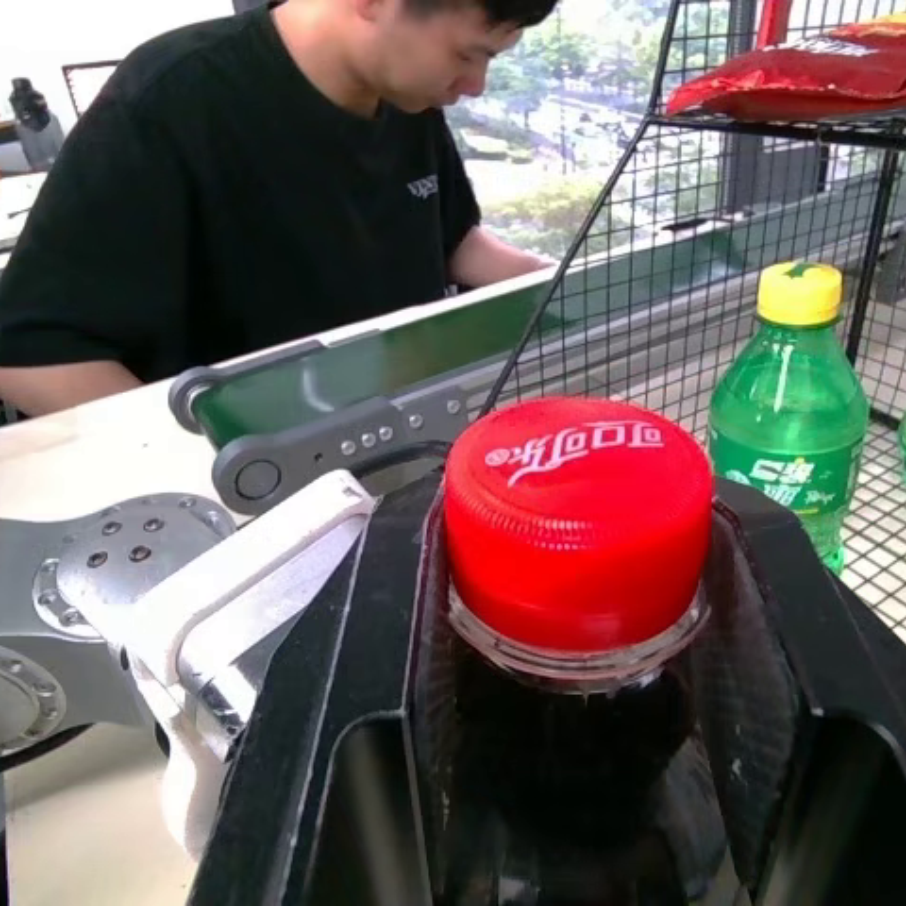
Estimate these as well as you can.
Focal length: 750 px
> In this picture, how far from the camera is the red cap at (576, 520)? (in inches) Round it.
3 in
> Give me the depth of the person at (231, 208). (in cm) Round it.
69 cm
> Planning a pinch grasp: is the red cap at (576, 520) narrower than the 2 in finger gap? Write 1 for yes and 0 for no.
1
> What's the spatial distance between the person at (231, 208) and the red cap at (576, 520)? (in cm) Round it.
71 cm
